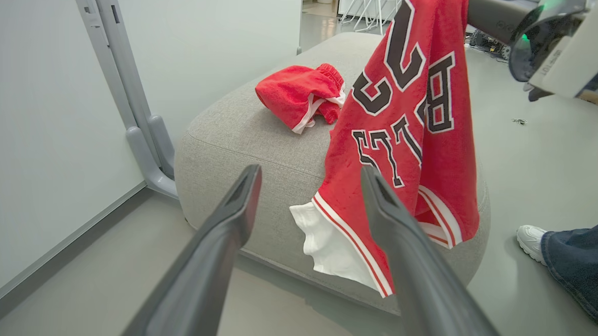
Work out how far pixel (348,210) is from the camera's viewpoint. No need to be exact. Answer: 309 millimetres
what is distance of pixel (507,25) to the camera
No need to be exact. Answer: 165 millimetres
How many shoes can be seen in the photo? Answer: One shoe
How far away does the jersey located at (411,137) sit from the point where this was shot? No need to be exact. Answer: 213 millimetres
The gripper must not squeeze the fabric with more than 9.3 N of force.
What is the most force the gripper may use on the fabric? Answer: The gripper may use at most 9.3 N on the fabric.
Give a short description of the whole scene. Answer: A red sports top with black and white lettering hangs in front of a grey upholstered seat, and another red garment lies bunched up on the seat. Two dark gripper fingers reach in from the bottom, and another device is at the upper right. There is a pale panel on the left, and part of a person's leg and shoe shows on the right.
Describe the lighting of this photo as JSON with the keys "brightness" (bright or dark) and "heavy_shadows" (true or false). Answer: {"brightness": "bright", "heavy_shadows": false}
